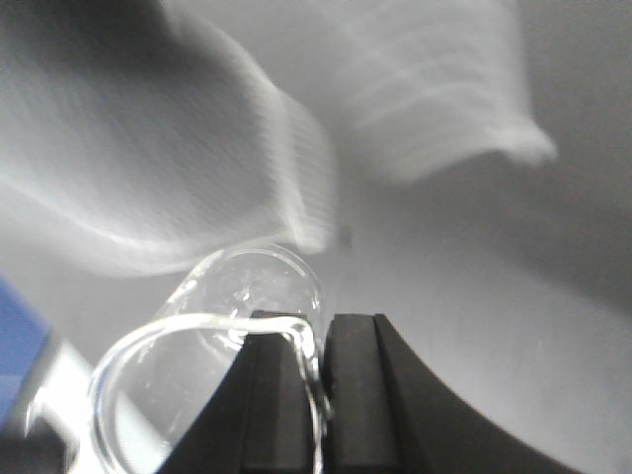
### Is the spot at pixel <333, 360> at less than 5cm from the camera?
No

